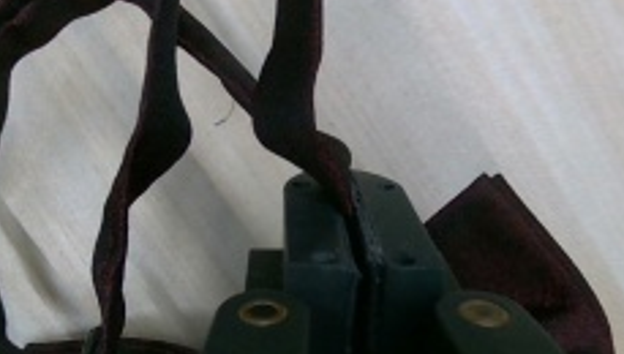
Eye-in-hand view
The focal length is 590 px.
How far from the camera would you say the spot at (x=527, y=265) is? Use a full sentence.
In this image, the depth of the spot at (x=527, y=265) is roughly 14.6 cm.
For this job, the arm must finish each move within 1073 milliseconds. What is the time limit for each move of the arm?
1073 milliseconds
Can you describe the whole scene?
Dark, reddish strips of fabric twist and loop over a pale, streaked surface. A dark green gripper reaches in from the bottom, with its jaws close together around part of the fabric. The lighting is dim and the picture is a little blurry.
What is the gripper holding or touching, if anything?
It is touching a dark, reddish strip of fabric that runs in between its jaws.
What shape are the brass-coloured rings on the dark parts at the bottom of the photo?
Round, like small rings
